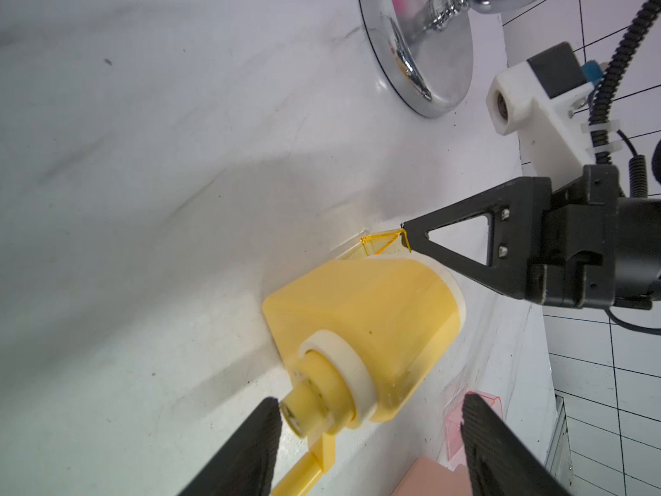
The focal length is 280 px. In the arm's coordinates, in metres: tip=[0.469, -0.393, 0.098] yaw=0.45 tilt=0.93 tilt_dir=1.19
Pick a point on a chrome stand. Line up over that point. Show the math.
Chrome stand: pixel (422, 56)
Going straight down, the gripper lands at: (355, 405)
Offset right in the image ≈ 0.124 m
Offset up in the image ≈ 0.215 m
Image right, in the arm's axes = (cos(yaw), sin(yaw)) = (cos(0.45), sin(0.45)) = (0.900, 0.435)
Image up, in the arm's axes = (-sin(yaw), cos(yaw)) = (-0.435, 0.900)
Move = offset right * image right + offset up * image up = 0.124 * (0.900, 0.435) + 0.215 * (-0.435, 0.900) = (0.018, 0.247) m
Goal = tip + move = (0.469, -0.393) + (0.018, 0.247) = (0.487, -0.146) m
Distance to move = sqrt(0.018^2 + 0.247^2) = 0.248 m
Already lined up (within 0.02 m)? 0.248 >= 0.02, so no
